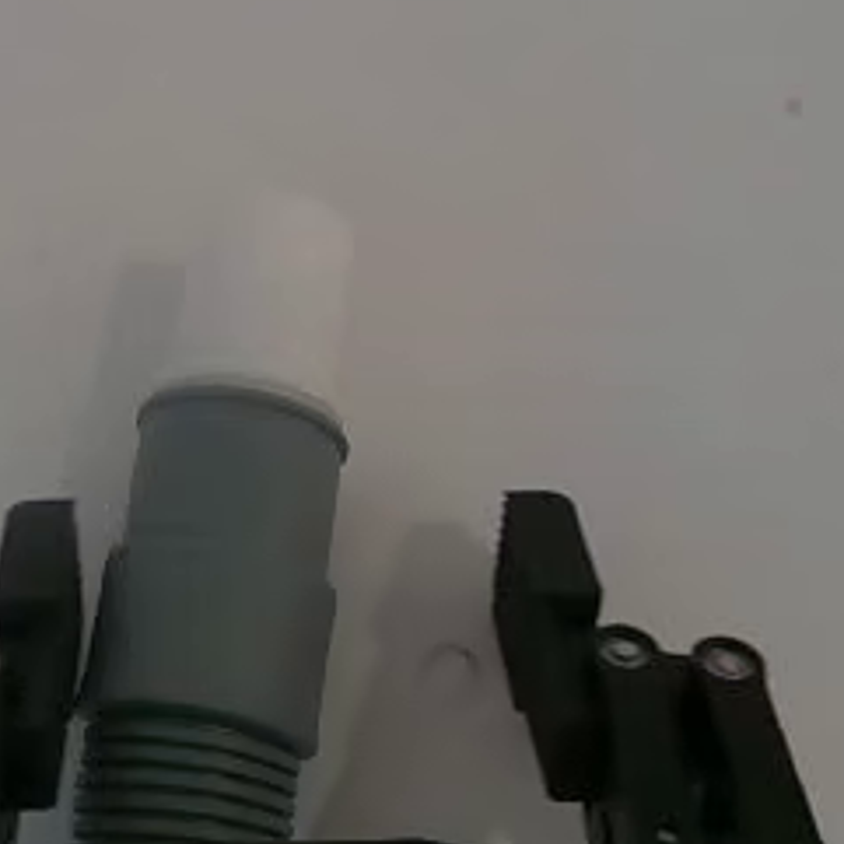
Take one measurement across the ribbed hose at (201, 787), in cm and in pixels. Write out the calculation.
Actual span ≈ 2.3 cm
Edge pixels: (78, 787), (295, 787)
Apparent span = 295 - 78 = 217 px
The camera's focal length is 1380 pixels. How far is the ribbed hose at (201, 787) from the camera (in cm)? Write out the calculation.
Distance = focal length · actual span / apparent span = 1380 · 2.3 / 217 = 14.6 cm
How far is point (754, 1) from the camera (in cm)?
19.0
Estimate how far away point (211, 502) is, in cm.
15.4
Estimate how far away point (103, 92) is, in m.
0.193
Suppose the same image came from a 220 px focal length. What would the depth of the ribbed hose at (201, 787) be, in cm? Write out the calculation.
Distance = focal length · actual span / apparent span = 220 · 2.3 / 217 = 2.3 cm
